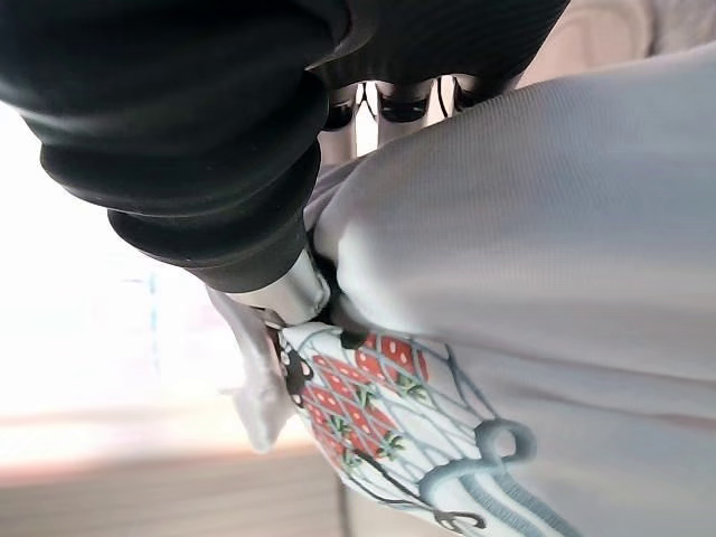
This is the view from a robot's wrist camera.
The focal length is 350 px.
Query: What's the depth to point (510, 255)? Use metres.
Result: 0.076m
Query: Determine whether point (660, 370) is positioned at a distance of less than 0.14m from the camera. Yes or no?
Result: yes
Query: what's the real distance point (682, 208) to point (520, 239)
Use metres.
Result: 0.027m
